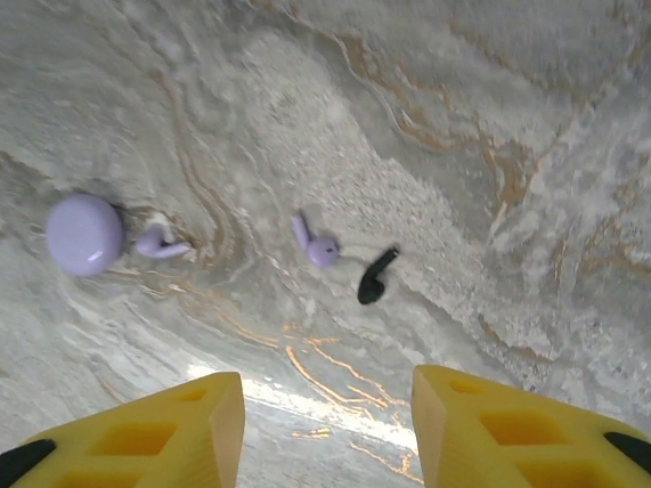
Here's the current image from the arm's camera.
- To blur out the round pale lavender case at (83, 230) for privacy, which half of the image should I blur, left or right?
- Left.
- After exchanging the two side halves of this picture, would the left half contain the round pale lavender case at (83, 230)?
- No.
